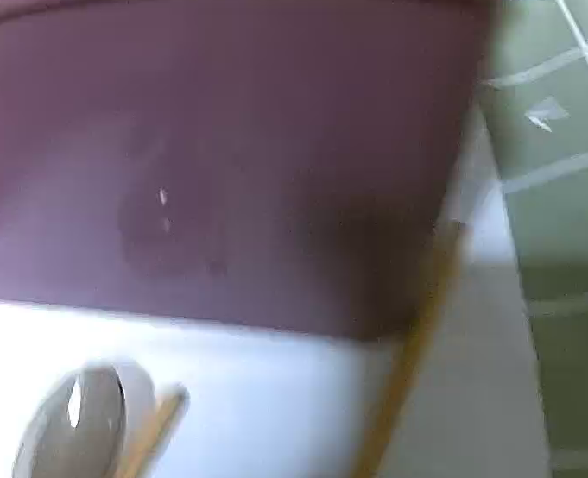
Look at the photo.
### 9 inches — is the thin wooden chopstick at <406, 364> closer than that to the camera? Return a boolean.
true

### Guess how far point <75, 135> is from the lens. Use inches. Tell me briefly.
About 4.0 inches.

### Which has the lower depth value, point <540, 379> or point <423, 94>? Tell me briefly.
Point <423, 94> is closer.

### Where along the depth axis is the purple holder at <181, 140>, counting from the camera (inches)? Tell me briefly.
It's roughly 4.0 inches from the lens.

